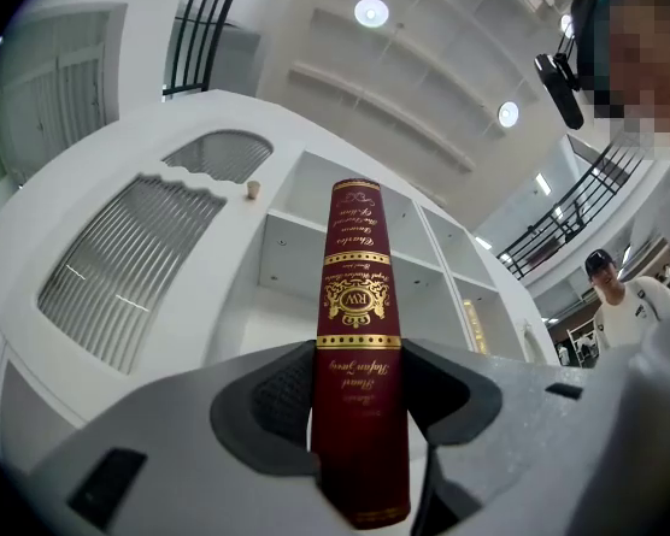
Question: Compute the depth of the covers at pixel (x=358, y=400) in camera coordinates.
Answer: around 0.2 feet

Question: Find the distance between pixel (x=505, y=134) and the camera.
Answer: around 9.3 feet

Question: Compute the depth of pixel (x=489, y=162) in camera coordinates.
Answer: around 11.6 feet

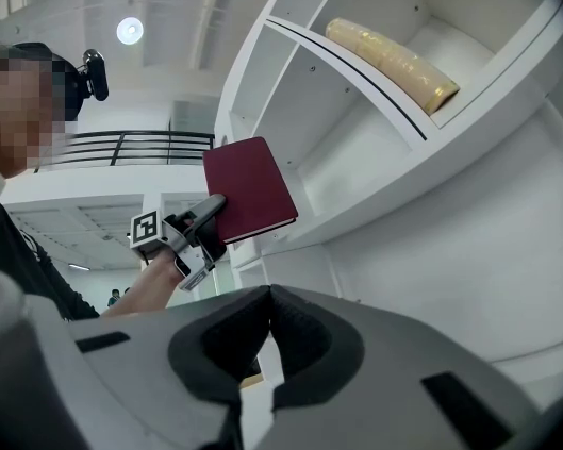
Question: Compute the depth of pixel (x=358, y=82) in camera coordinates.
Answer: around 0.5 feet

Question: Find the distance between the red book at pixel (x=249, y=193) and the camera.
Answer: around 1.0 feet

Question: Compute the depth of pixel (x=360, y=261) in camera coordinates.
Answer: around 1.4 feet

